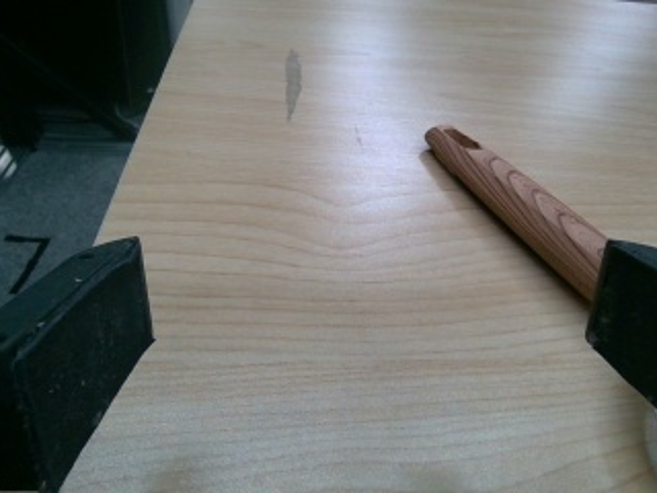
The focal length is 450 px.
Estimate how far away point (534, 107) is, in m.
0.267
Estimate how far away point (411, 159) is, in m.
0.214
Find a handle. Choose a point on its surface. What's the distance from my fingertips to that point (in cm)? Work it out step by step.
Where the fingertips would meet: at (362, 254), depth ≈ 11.2 cm
Handle: at (547, 224), depth ≈ 16.4 cm
Ahead = object depth - fingertip depth = 16.4 - 11.2 = 5.2 cm
Right of the fingertips ≈ 7.3 cm
Down from the fingertips ≈ -1.0 cm
Total distance = sqrt(ahead^2 + right^2 + down^2) = sqrt(5.2^2 + 7.3^2 + (-1.0)^2) = 9.0 cm
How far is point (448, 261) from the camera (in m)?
0.168
